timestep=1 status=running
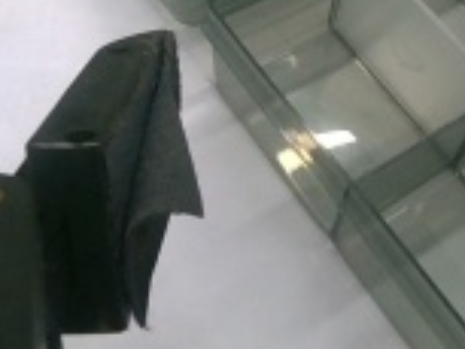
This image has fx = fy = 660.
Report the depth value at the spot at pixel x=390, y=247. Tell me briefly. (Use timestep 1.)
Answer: I'd say 14.6 cm.
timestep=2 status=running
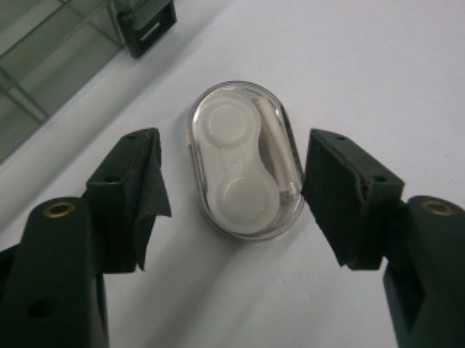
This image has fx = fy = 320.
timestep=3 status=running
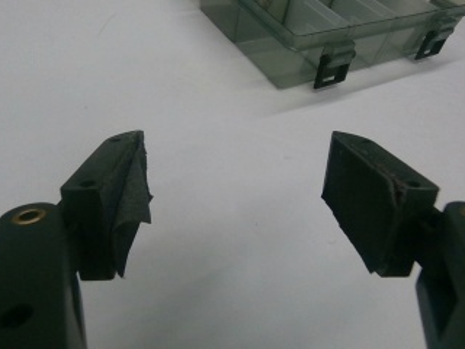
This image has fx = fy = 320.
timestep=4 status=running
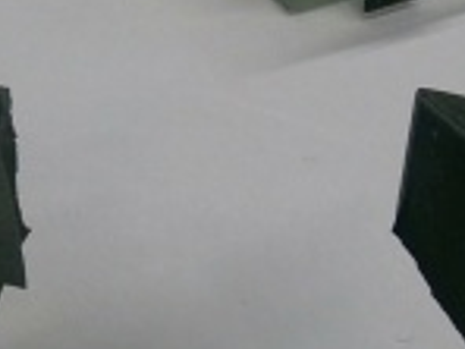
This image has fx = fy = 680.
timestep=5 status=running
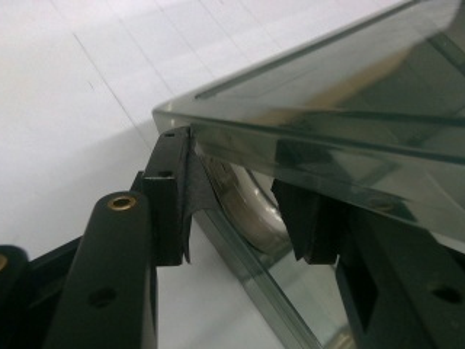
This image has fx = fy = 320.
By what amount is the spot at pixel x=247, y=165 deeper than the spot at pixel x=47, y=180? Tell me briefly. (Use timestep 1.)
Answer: Around 11.9 cm deeper.
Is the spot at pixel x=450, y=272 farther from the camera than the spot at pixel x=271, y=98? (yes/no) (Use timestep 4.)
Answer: no
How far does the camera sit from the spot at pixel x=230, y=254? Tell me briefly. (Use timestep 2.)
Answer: I'd say 12.8 cm.
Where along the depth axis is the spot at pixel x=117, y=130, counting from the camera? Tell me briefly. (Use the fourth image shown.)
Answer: Close to 18.3 cm.
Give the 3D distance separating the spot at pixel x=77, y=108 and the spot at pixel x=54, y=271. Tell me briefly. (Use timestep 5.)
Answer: Roughly 12.3 cm.
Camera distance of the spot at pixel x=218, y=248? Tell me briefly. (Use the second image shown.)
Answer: Somewhere near 12.8 cm.
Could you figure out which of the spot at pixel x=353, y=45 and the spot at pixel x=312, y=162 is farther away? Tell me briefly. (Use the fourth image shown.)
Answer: The spot at pixel x=353, y=45 lies farther out.
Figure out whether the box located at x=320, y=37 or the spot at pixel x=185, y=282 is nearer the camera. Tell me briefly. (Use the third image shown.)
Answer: The spot at pixel x=185, y=282 is in front.
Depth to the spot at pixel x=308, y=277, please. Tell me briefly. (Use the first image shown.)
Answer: About 18.3 cm.
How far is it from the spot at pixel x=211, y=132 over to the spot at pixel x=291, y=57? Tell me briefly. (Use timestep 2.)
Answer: ~6.5 cm
